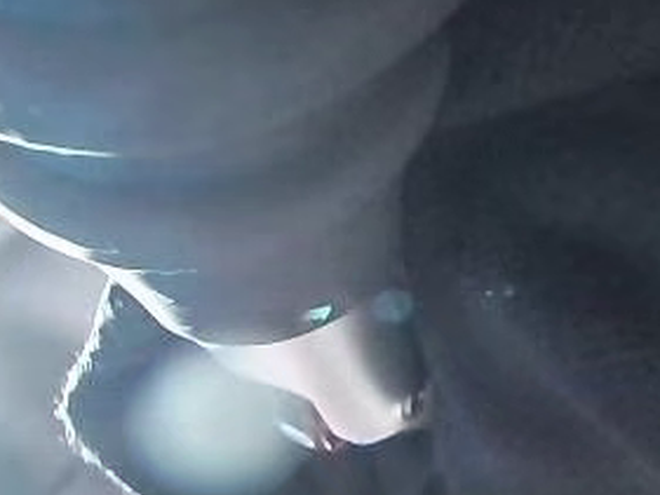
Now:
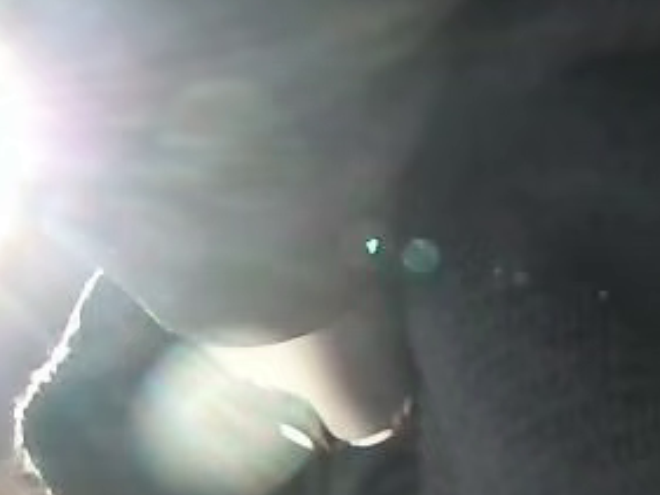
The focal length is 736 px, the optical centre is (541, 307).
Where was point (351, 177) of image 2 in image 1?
moved
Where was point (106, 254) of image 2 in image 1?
moved
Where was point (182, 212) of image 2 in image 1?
moved
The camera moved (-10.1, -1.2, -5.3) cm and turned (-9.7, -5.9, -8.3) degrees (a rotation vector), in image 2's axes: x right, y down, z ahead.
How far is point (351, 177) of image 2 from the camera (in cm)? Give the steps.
Same point in image 1: it moved, so can't triangulate
Depth ~ 6.5 cm
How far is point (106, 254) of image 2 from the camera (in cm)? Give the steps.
Same point in image 1: it moved, so can't triangulate
Depth ~ 6.6 cm
